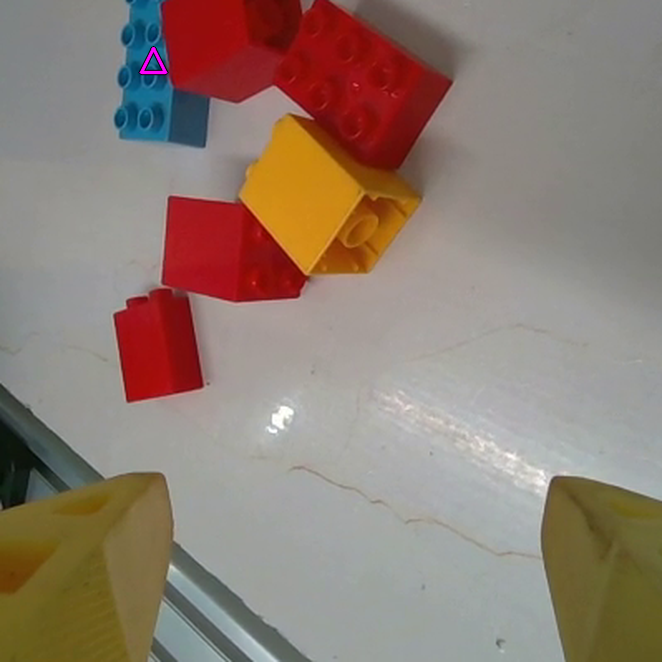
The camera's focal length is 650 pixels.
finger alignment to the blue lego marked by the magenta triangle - Left: 78 mm / up: 33 mm.
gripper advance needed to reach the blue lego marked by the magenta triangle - 191 mm.
